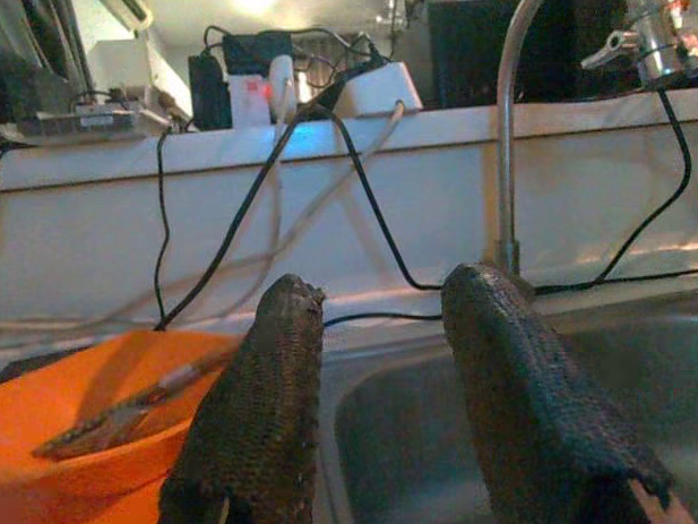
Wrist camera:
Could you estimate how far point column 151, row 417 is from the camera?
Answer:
Around 32.4 cm
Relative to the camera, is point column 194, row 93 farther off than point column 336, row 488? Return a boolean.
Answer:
True
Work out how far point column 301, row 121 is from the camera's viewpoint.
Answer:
Around 47.4 cm
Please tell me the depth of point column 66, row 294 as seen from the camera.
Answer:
Around 47.3 cm
